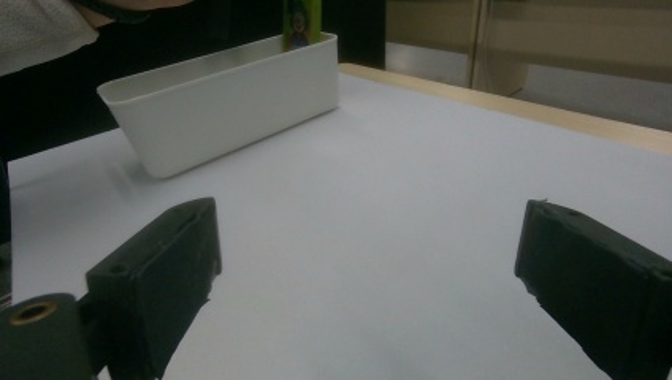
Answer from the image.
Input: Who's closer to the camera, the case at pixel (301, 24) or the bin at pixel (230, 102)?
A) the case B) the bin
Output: B) the bin
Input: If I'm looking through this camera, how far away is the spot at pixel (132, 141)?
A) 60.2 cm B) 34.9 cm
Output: B) 34.9 cm
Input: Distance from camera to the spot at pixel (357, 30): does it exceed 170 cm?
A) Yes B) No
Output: B) No
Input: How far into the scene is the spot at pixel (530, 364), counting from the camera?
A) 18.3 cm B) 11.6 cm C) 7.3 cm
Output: A) 18.3 cm
